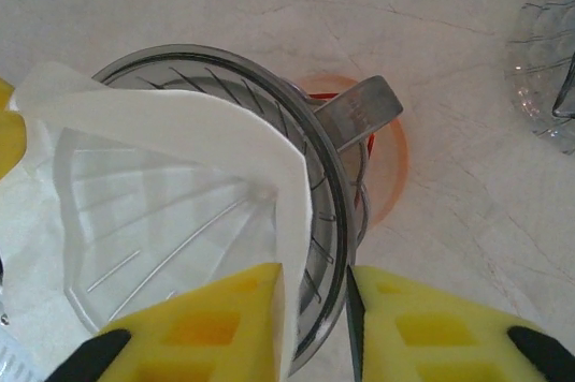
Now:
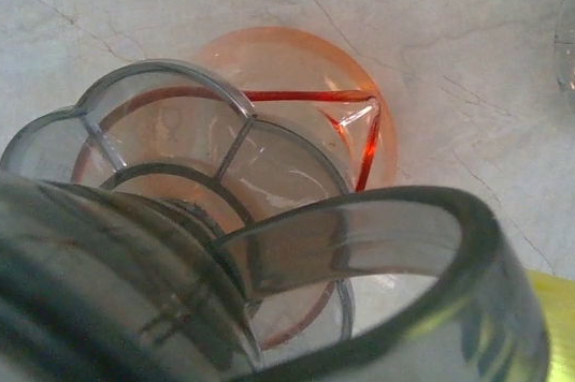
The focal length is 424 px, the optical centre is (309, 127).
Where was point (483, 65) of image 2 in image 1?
[464, 94]
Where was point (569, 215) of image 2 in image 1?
[539, 198]
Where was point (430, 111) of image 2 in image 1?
[431, 126]
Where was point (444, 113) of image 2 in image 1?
[440, 127]
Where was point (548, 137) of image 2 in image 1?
[516, 141]
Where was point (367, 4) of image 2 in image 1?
[383, 59]
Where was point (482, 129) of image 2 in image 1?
[468, 137]
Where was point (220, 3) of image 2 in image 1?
[289, 64]
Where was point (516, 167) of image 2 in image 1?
[496, 164]
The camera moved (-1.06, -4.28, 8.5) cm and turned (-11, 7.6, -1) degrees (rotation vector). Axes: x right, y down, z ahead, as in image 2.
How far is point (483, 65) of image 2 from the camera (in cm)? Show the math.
Same point in image 1: (464, 94)
Lens distortion: small
Without the rotation = (464, 94) rotated by (11, -7.6, 1) degrees = (408, 15)
Disparity in x = 408 − 483 = -75 px
Pixels from centre = 408 − 309 = 99 px
Depth = (focal length × move right − pixels from centre × move ahead) / disparity = (424 × (-1.06) − 99 × 8.5) / (-75) = (-449.44 − 841.5) / (-75) = -1290.94 / (-75) = 17.2 cm
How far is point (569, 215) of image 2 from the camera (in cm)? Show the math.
Same point in image 1: (539, 198)
Lens distortion: small
Without the rotation = (539, 198) rotated by (11, -7.6, 1) degrees = (468, 117)
Disparity in x = 468 − 569 = -101 px
Pixels from centre = 468 − 309 = 159 px
Depth = (focal length × move right − pixels from centre × move ahead) / disparity = (424 × (-1.06) − 159 × 8.5) / (-101) = (-449.44 − 1351.5) / (-101) = -1800.94 / (-101) = 17.8 cm
